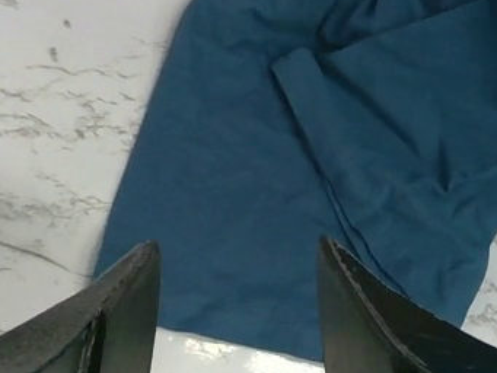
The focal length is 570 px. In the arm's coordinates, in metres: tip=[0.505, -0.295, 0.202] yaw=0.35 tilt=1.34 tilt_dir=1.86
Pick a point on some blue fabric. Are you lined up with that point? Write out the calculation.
Blue fabric: at (397, 101)
Where the gripper would land if lowered vertically: (151, 361)
Gap right in the image ≈ 0.147 m
Gap up in the image ≈ 0.166 m
Image right, in the arm's axes = (cos(yaw), sin(yaw)) = (cos(0.35), sin(0.35)) = (0.939, 0.343)
Image up, in the arm's axes = (-sin(yaw), cos(yaw)) = (-0.343, 0.939)
Move = gap right * image right + gap up * image up = 0.147 * (0.939, 0.343) + 0.166 * (-0.343, 0.939) = (0.081, 0.206) m
Goal = tip + move = (0.505, -0.295) + (0.081, 0.206) = (0.586, -0.089) m
Length of the move = sqrt(0.081^2 + 0.206^2) = 0.221 m
Lined up (within 0.02 m)? 0.221 >= 0.02, so no
